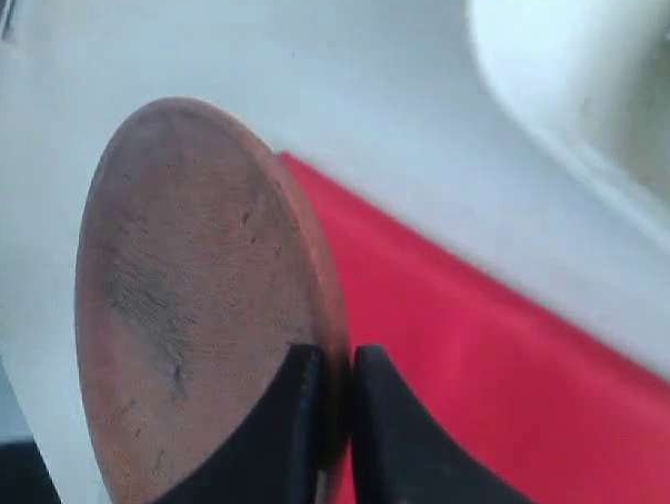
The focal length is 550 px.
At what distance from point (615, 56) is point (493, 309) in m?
0.131

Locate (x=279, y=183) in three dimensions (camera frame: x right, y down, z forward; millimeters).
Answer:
(-13, -16, 127)

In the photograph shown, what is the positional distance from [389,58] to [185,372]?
249 millimetres

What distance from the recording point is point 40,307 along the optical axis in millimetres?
630

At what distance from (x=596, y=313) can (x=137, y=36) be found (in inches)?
20.49

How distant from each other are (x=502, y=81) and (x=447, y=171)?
5.5 centimetres

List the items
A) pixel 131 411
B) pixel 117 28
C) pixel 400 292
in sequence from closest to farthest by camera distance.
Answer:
1. pixel 131 411
2. pixel 400 292
3. pixel 117 28

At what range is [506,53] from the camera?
290 mm

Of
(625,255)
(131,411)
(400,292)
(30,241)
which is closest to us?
(131,411)

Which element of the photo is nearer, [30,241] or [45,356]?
[45,356]

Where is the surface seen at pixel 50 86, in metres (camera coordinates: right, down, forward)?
(-0.368, -0.215, 0.708)

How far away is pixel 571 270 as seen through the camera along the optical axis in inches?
10.24

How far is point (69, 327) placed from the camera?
1.891ft

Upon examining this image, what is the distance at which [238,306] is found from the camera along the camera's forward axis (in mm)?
146

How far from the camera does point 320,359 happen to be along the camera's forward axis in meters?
0.109

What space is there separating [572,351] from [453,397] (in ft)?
0.215

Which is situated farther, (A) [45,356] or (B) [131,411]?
(A) [45,356]

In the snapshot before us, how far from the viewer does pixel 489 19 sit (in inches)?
11.65

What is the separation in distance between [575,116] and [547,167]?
27 millimetres

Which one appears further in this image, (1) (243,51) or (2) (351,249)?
(1) (243,51)

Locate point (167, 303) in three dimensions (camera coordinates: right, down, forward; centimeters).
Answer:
(-5.3, 1.6, 17.6)

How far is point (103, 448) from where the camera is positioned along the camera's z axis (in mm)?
200

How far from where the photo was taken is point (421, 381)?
0.302 meters
